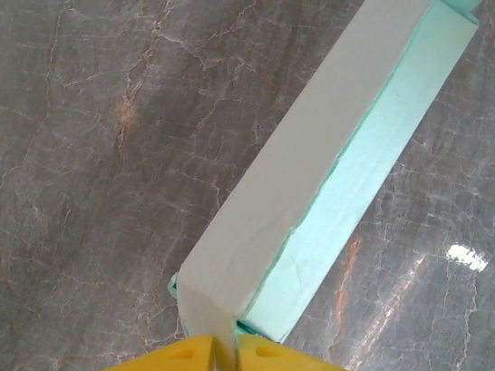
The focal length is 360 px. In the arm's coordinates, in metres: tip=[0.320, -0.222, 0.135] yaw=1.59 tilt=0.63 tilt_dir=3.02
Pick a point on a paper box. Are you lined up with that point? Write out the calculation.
Paper box: at (315, 163)
Where the gripper would land, going straight down: (224, 350)
Offset right in the image: about 0.030 m
Offset up in the image: about 0.055 m
Image right, in the arm's axes = (cos(yaw), sin(yaw)) = (cos(1.59), sin(1.59)) = (-0.019, 1.000)
Image up, in the arm's axes = (-sin(yaw), cos(yaw)) = (-1.000, -0.019)
Move = offset right * image right + offset up * image up = 0.030 * (-0.019, 1.000) + 0.055 * (-1.000, -0.019) = (-0.056, 0.029) m
Goal = tip + move = (0.320, -0.222) + (-0.056, 0.029) = (0.264, -0.193) m
Distance to move = sqrt((-0.056)^2 + 0.029^2) = 0.063 m
Lined up (within 0.02 m)? 0.063 >= 0.02, so no
